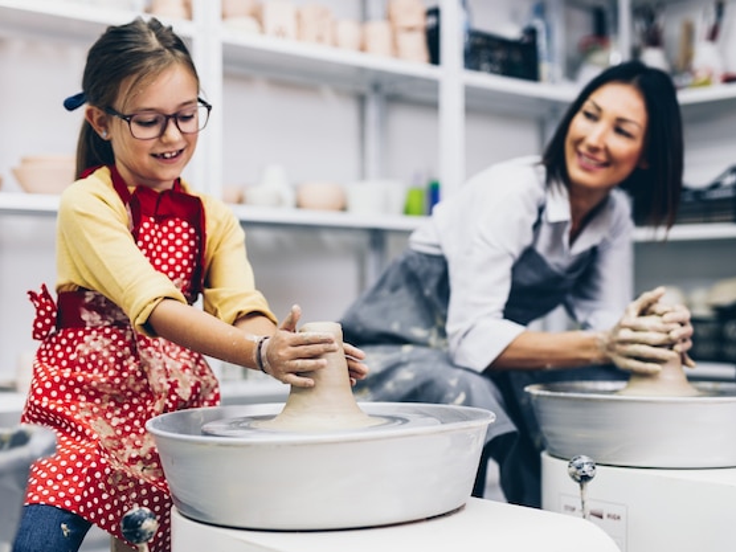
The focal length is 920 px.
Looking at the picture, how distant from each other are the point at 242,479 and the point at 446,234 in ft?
3.76

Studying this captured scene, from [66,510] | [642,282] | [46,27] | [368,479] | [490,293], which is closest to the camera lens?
[368,479]

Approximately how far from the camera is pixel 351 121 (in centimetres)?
299

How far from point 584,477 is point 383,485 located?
1.07 feet

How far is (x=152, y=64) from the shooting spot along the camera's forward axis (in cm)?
138

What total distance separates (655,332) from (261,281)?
1494mm

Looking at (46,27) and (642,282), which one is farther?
(642,282)

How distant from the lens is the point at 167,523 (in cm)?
134

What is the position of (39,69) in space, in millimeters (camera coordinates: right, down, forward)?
(-846, -531, 2356)

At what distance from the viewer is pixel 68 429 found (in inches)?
52.1

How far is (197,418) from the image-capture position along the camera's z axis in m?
1.17

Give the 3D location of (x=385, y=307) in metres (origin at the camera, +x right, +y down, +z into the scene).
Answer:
(0.04, 0.07, 2.00)

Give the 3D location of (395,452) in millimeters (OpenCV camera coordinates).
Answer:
(26, 172, 901)

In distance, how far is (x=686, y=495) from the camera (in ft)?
4.06

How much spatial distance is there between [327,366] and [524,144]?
2.52 metres

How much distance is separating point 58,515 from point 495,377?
3.08 ft

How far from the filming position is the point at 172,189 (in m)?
1.50

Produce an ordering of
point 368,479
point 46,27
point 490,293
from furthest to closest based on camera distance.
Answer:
1. point 46,27
2. point 490,293
3. point 368,479

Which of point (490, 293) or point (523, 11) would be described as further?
point (523, 11)

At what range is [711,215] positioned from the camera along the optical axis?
292 cm

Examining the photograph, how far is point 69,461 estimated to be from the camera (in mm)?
1263

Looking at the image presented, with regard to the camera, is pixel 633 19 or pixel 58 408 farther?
pixel 633 19

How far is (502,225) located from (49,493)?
100 cm
